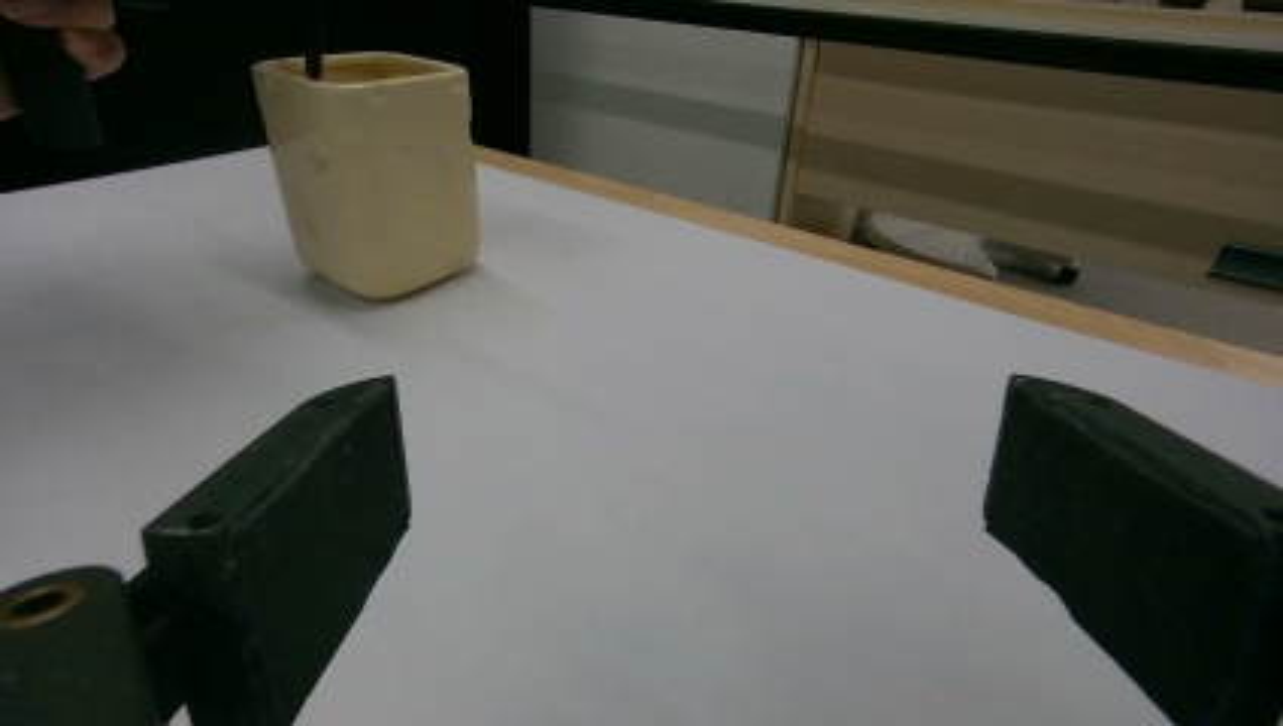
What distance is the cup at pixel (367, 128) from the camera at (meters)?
approximately 0.296 m
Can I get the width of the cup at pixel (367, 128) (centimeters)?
approximately 9.7 cm
